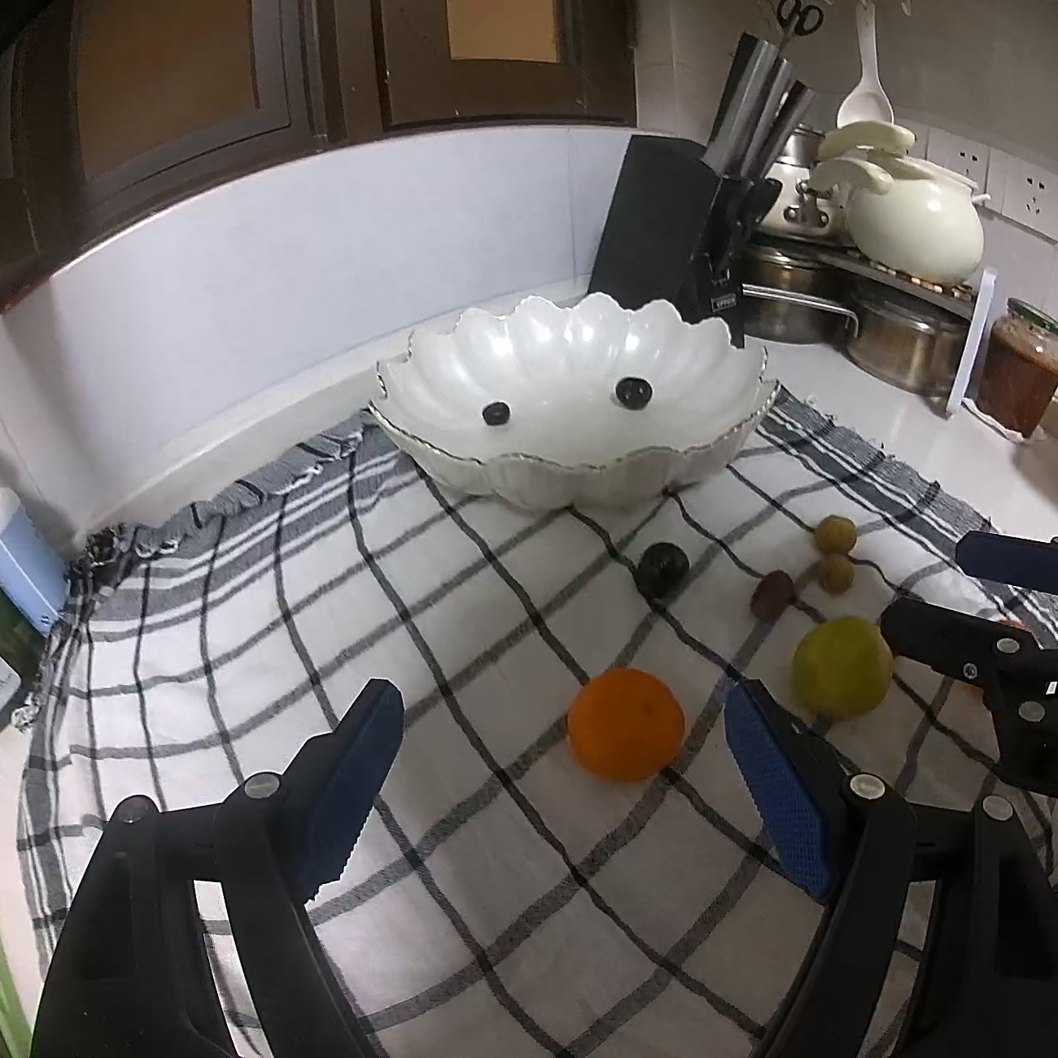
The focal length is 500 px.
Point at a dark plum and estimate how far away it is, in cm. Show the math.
Pixel: (664, 568)
Edge pixels: (639, 593), (682, 550)
Apparent size = √((682 - 639)² + (593 - 550)²) = 61 px
Real size ≈ 3.1 cm
Distance = focal length · real size / apparent size = 500 · 3.1 / 61 = 25.4 cm
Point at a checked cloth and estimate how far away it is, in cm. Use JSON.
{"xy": [245, 619], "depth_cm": 26.0}
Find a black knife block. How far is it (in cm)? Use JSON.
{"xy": [672, 237], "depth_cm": 36.7}
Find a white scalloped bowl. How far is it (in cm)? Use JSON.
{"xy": [611, 481], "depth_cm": 25.1}
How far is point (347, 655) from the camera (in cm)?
24.1
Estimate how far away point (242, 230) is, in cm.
26.5
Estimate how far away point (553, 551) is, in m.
0.288
